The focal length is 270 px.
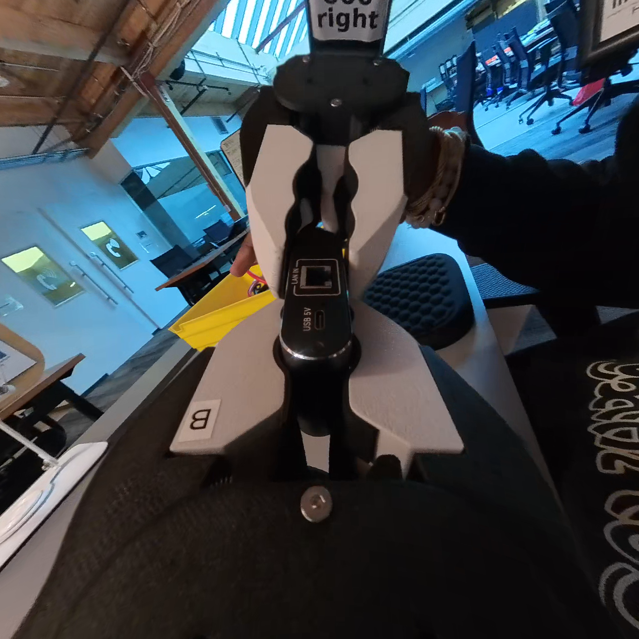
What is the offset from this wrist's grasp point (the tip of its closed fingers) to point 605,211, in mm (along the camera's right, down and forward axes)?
(228, -76, 70)

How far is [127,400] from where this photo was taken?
0.589m

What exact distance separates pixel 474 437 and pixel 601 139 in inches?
123.97

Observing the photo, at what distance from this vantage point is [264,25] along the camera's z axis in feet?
16.287

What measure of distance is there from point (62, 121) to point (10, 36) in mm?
1790

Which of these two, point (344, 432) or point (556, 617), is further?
point (344, 432)

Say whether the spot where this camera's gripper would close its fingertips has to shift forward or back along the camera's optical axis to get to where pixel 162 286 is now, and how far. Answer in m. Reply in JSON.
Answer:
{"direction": "forward", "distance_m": 2.387}

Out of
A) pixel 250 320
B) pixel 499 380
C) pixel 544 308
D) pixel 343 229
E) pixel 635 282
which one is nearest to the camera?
pixel 250 320

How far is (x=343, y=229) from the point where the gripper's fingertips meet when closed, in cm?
5.3

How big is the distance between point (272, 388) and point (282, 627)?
4.7 centimetres

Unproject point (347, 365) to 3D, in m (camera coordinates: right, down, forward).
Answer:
(0.009, 0.015, 0.085)

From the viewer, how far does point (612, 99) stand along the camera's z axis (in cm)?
247.0

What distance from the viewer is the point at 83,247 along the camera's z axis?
422.7cm

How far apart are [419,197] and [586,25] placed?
462 mm

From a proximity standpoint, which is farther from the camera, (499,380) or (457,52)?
(457,52)

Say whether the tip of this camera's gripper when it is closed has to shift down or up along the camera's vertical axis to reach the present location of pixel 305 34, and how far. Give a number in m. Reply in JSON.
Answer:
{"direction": "up", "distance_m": 5.195}

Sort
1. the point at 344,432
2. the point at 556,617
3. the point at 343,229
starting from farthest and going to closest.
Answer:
the point at 343,229 → the point at 344,432 → the point at 556,617

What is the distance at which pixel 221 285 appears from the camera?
1.779 feet

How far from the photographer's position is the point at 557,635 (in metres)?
0.036

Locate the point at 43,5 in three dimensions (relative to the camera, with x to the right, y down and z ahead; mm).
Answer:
(-2792, -3169, 2708)

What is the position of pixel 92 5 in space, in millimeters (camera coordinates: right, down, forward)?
(-2522, -3481, 2972)

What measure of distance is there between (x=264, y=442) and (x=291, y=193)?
0.105 m

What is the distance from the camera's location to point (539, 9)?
3.383 m

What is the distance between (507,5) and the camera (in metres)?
4.180

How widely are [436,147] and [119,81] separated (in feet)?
18.600

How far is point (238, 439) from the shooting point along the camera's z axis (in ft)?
0.211

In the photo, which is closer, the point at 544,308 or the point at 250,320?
the point at 250,320
